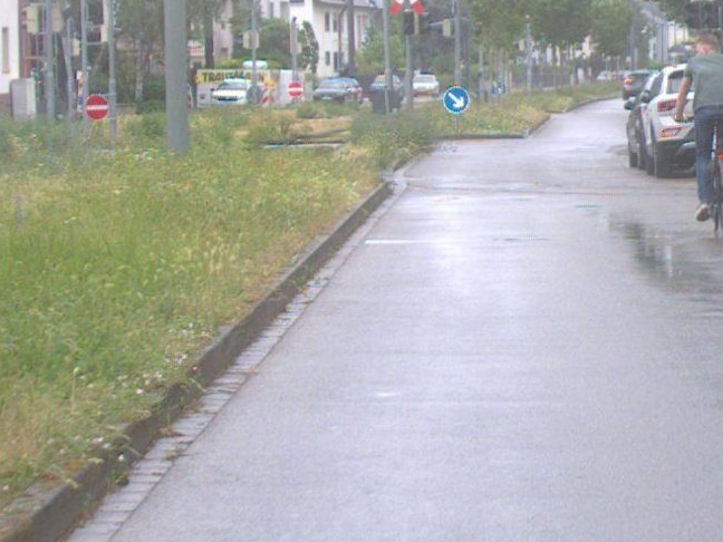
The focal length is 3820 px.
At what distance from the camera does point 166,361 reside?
16.7 metres

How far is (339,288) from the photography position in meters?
25.6

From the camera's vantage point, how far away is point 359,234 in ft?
103

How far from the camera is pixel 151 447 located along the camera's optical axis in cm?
1415

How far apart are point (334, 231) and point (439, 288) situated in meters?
5.11

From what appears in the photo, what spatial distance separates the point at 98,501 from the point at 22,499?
0.61 meters

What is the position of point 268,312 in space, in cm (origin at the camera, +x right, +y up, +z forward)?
(-51, -23, 2104)

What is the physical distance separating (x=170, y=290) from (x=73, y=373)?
4.63 meters

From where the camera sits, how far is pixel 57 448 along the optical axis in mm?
13278

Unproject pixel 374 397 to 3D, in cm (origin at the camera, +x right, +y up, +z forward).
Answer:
(6, -58, 1768)

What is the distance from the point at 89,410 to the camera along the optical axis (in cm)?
1420

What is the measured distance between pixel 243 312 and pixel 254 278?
168cm

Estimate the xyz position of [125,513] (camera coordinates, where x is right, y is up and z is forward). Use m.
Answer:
(-0.80, -0.82, 13.01)

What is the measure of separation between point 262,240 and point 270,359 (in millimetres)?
7262

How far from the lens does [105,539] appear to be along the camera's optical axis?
40.5 ft

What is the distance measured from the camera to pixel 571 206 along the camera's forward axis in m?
38.8

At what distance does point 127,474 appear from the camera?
13508mm
